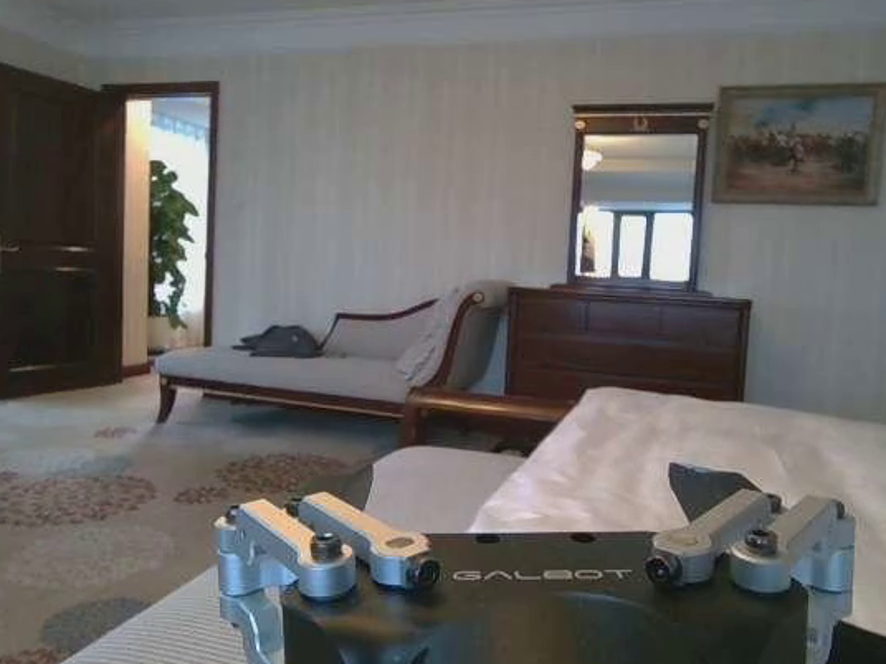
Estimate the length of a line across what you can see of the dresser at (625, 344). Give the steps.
Real span ≈ 110.4 cm
Endpoints: (507, 340), (745, 350)
Span in the image = √((745 − 507)² + (350 − 340)²) = 238 px
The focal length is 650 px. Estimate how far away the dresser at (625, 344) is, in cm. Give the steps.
Depth = focal length × real span / span in the image = 650 × 110.4 / 238 = 301.5 cm
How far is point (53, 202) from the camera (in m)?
3.95
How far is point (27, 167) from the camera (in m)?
3.78
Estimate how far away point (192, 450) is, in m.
3.01
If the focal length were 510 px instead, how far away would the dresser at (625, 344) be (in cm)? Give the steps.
Depth = focal length × real span / span in the image = 510 × 110.4 / 238 = 236.6 cm
